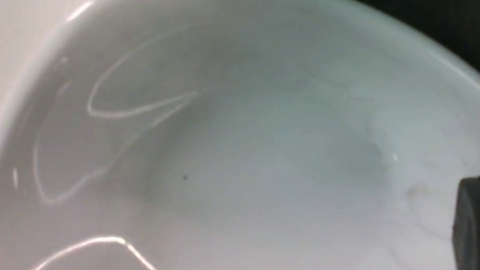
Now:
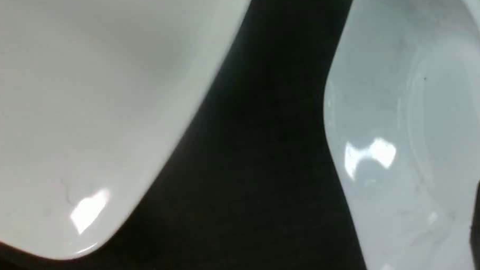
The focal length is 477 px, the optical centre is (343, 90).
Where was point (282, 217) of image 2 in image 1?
out of view
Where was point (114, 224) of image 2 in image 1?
out of view
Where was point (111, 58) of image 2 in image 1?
out of view
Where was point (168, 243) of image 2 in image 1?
out of view
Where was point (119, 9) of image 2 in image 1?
out of view
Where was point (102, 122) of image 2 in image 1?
out of view
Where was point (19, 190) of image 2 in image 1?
out of view
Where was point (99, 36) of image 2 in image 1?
out of view
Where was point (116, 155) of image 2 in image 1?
out of view
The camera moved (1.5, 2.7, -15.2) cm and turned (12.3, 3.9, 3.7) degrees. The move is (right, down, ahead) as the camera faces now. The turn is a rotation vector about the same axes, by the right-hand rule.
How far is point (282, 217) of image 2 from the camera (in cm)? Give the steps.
Match in image 1: out of view, so can't triangulate
Depth by eye: about 28.4 cm
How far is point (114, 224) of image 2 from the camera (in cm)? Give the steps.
Match in image 1: out of view, so can't triangulate
Depth by eye: about 25.6 cm
